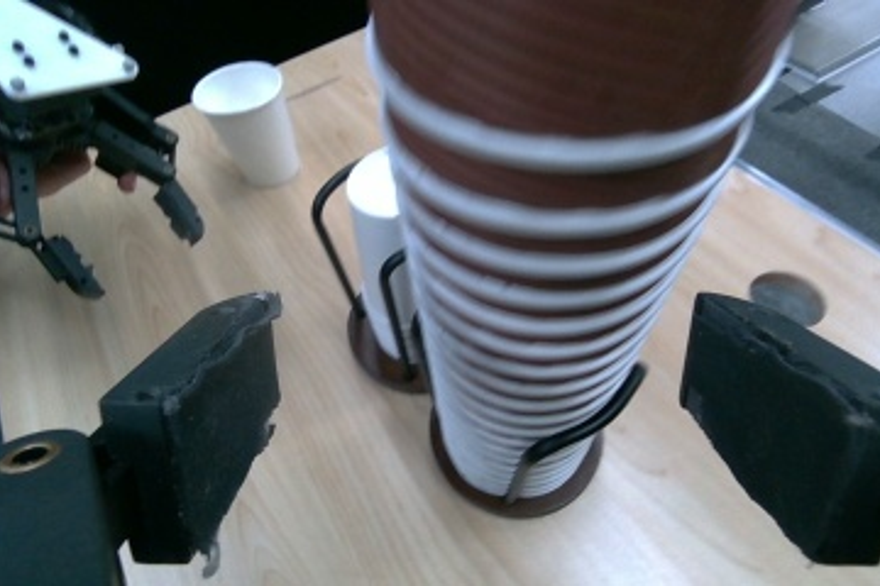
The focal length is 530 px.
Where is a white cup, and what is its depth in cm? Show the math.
Location: (238, 94)
Edge pixels: (225, 142), (284, 102)
Apparent span = √((284 − 225)² + (142 − 102)²) = 71 px
Physical span ≈ 6.2 cm
Depth = focal length × physical span ÷ apparent span = 530 × 6.2 ÷ 71 = 46.3 cm
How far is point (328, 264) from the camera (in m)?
0.436
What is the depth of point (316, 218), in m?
0.306
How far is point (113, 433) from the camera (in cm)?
6.4
